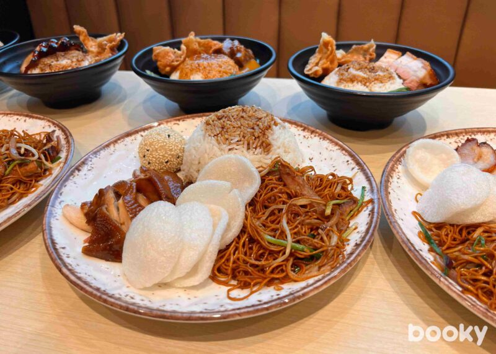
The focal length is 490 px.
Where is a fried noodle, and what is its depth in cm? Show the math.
Position in the image: (289, 229)
Edge pixels: (222, 284), (351, 180)
Apparent size = sqrt((351 - 222)^2 + (284 - 180)^2) = 166 px
Physical size: about 14.0 cm
Distance = focal length * physical size / apparent size = 490 * 14.0 / 166 = 41.3 cm
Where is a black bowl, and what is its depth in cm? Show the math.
Position in the image: (364, 101)
Edge pixels: (304, 91), (452, 81)
Apparent size = sqrt((452 - 304)^2 + (91 - 81)^2) = 148 px
Physical size: about 17.1 cm
Distance = focal length * physical size / apparent size = 490 * 17.1 / 148 = 56.6 cm
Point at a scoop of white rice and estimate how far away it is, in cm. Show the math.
Position in the image: (233, 144)
Edge pixels: (185, 148), (292, 134)
Apparent size = sqrt((292 - 185)^2 + (148 - 134)^2) = 108 px
Physical size: about 11.5 cm
Distance = focal length * physical size / apparent size = 490 * 11.5 / 108 = 52.2 cm
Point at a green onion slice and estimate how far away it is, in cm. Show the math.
Position in the image: (292, 245)
Edge pixels: (263, 237), (321, 255)
Apparent size = sqrt((321 - 263)^2 + (255 - 237)^2) = 61 px
Physical size: about 5.0 cm
Distance = focal length * physical size / apparent size = 490 * 5.0 / 61 = 40.2 cm
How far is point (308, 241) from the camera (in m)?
0.409
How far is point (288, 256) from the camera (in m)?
0.400
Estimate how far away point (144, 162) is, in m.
0.526
